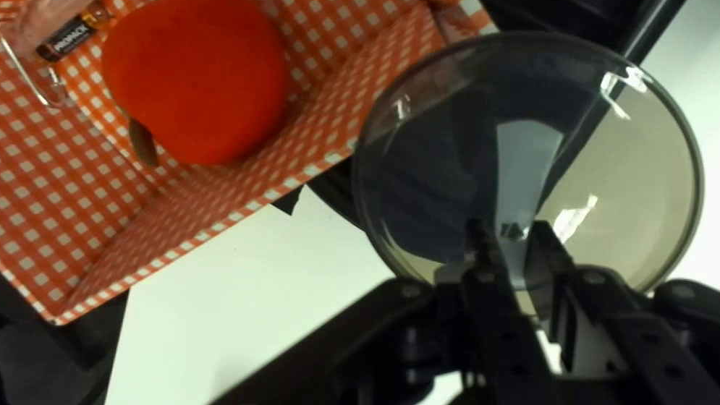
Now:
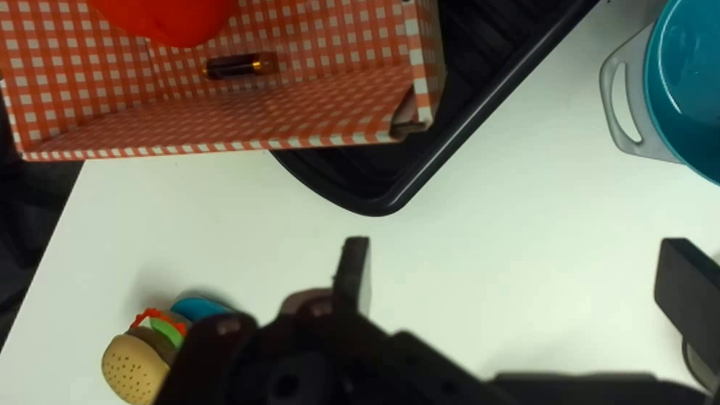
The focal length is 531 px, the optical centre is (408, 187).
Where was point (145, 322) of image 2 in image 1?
out of view
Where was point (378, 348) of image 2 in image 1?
on the gripper
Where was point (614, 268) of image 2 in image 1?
out of view
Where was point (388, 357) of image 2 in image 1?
on the gripper
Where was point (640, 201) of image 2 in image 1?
out of view
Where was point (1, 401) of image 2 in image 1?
out of view
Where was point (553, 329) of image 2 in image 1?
hidden
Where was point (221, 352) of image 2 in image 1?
on the gripper
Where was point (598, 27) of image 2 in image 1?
out of view
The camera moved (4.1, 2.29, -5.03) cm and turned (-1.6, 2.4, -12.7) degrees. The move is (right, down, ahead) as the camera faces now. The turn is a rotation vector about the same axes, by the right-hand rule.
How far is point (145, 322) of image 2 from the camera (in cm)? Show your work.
In image 1: out of view, so can't triangulate
Depth ≈ 46.7 cm
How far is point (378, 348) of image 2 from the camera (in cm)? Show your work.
In image 1: it moves with the camera, so can't triangulate
Depth ≈ 9.5 cm
